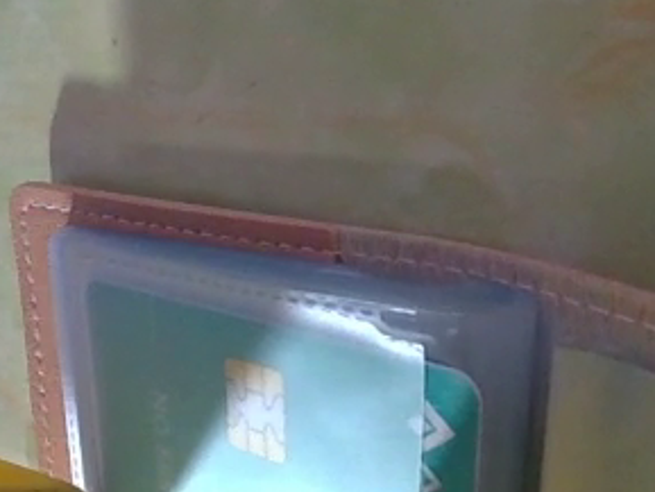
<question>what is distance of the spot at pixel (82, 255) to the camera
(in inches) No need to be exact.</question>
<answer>Roughly 4in from the viewpoint.</answer>
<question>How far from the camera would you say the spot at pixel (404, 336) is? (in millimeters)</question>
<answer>It's 81mm away.</answer>
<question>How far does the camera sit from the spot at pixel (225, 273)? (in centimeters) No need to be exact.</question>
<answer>Roughly 10cm.</answer>
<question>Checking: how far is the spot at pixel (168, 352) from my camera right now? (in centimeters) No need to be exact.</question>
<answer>Close to 10cm.</answer>
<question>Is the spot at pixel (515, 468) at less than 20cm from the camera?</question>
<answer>yes</answer>
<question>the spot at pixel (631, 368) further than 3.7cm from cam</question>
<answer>yes</answer>
